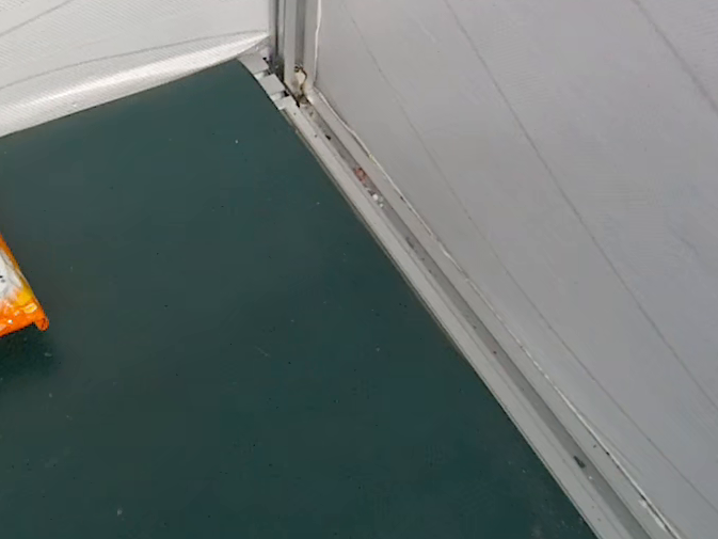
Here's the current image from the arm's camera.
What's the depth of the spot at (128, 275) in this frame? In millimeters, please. 446
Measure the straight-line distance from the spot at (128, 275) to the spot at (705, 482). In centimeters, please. 31.2
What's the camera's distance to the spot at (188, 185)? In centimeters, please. 50.2
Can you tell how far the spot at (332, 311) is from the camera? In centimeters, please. 45.5
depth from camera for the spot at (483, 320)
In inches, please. 20.1
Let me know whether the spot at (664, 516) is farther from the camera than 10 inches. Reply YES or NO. YES
